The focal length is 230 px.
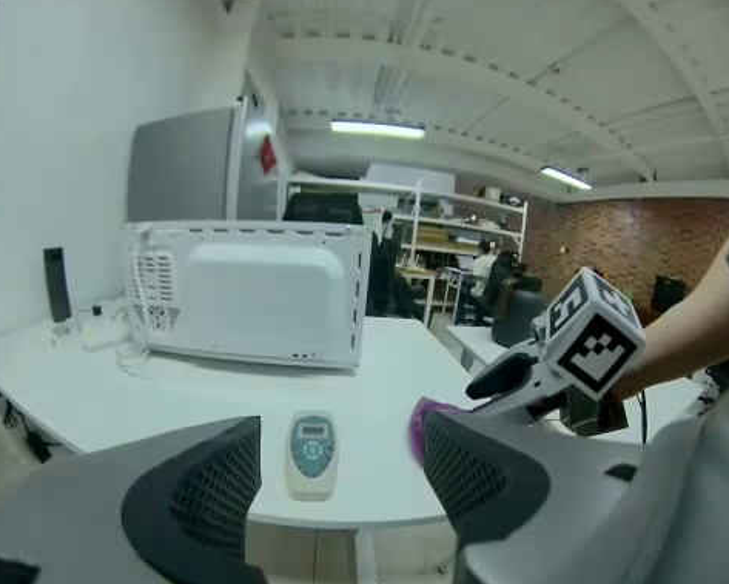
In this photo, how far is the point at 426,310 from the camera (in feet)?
8.806

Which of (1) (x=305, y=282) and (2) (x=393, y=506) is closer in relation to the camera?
(2) (x=393, y=506)

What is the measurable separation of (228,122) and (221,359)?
2.720 ft

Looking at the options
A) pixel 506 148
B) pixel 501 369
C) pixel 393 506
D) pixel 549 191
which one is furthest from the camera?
pixel 549 191

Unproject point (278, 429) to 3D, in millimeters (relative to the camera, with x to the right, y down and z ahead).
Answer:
(-110, 179, 264)

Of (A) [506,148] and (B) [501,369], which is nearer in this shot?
(B) [501,369]

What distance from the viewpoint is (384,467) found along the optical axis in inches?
8.95

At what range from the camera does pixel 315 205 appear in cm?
97.3

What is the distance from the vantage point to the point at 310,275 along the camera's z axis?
327 millimetres

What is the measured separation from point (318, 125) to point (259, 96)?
1883mm

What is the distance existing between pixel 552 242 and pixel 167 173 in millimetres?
5508

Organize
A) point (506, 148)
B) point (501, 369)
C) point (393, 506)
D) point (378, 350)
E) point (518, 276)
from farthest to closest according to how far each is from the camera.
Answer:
point (506, 148) > point (518, 276) > point (378, 350) > point (501, 369) > point (393, 506)

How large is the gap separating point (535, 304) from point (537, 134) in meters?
3.685

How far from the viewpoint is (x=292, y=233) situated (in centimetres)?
33.8

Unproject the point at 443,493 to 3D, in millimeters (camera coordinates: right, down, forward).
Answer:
(32, 77, 70)

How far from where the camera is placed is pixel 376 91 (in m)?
2.355

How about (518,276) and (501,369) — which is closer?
(501,369)

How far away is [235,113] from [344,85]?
2406mm

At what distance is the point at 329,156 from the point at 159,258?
3.781 m

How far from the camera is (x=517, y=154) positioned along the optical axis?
3.302 meters

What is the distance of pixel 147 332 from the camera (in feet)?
1.108

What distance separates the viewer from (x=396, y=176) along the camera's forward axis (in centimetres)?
369.0

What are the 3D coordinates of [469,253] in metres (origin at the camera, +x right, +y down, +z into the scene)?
(1.522, -0.563, 3.247)
